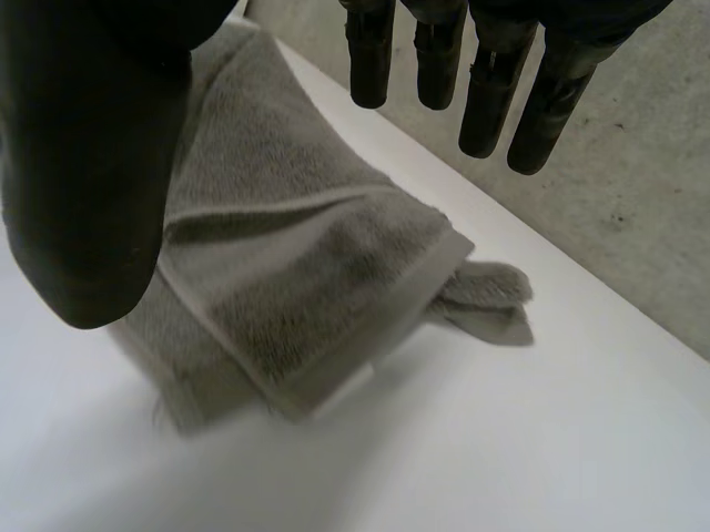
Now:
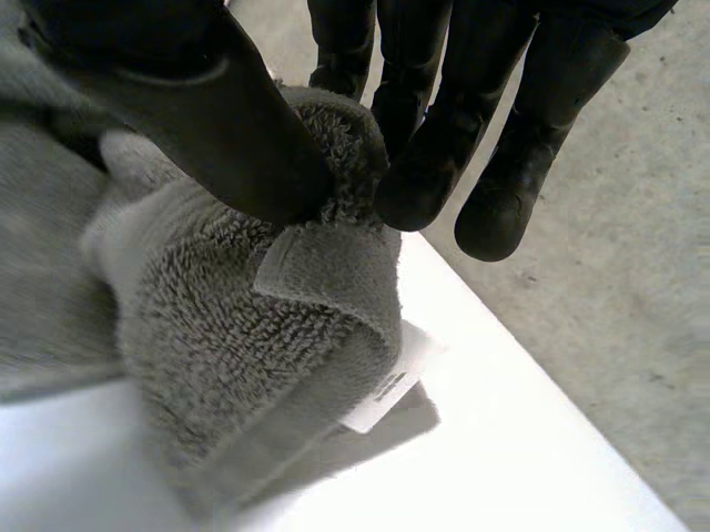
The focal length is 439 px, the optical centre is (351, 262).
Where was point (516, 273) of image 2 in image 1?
[602, 216]
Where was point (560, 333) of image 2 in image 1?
[666, 275]
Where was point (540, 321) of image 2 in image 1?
[640, 266]
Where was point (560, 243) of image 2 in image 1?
[651, 172]
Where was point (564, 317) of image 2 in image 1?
[668, 256]
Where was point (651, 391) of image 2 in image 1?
out of view
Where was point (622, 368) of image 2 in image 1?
out of view
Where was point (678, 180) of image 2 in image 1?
out of view
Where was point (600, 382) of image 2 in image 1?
out of view
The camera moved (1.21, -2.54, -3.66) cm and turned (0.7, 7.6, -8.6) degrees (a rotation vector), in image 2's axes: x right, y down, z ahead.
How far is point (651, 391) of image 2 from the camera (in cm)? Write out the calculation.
In image 1: out of view, so can't triangulate
Depth by eye ≈ 56.7 cm
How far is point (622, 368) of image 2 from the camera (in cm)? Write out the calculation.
In image 1: out of view, so can't triangulate
Depth by eye ≈ 58.1 cm
